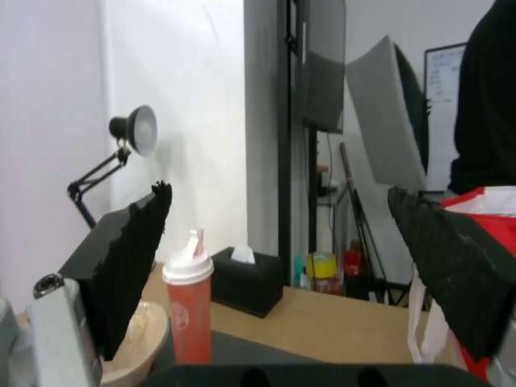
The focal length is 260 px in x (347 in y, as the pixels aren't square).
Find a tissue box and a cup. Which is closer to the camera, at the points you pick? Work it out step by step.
Tissue box: at (250, 288), depth ≈ 70.8 cm
Cup: at (187, 276), depth ≈ 43.2 cm
Comparison: 43.2 < 70.8
Closer to the camera: cup
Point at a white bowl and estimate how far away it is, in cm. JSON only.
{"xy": [148, 329], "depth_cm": 58.7}
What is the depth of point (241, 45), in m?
0.86
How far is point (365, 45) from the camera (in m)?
2.57
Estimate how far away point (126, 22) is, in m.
1.07
